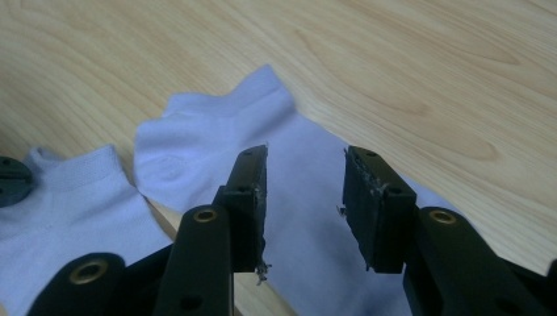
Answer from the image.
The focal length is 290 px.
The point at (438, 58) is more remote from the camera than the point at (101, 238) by 3.2 cm.
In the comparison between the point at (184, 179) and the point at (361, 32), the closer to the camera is the point at (184, 179).
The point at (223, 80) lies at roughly 18.2 cm from the camera.
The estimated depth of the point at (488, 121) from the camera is 15.9 cm.
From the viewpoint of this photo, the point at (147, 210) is 14.9 cm away.
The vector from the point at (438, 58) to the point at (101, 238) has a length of 21.9 cm.
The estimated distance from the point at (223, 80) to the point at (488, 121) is 15.7 cm.
